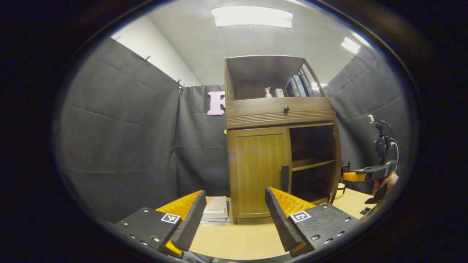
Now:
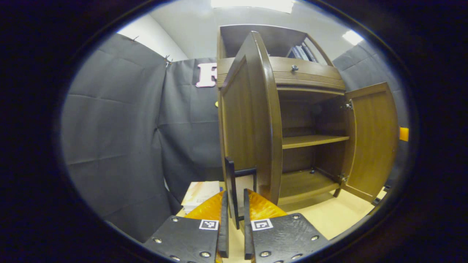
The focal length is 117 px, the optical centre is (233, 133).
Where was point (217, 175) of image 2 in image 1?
[225, 192]
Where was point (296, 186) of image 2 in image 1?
hidden
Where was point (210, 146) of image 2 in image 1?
[220, 167]
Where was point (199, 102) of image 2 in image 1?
[209, 129]
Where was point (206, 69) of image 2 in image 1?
[215, 97]
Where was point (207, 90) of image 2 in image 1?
[217, 118]
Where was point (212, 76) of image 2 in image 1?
[221, 105]
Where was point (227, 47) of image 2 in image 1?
[234, 79]
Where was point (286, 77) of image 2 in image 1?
[279, 117]
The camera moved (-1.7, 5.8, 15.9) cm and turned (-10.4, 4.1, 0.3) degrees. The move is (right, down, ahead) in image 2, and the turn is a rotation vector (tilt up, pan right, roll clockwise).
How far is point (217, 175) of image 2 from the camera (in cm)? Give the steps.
In image 1: (225, 192)
Lens distortion: too large to triangulate
Depth by eye ≈ 100.3 cm
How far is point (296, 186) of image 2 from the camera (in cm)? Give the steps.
In image 1: hidden, so can't triangulate
Depth by eye ≈ 51.3 cm
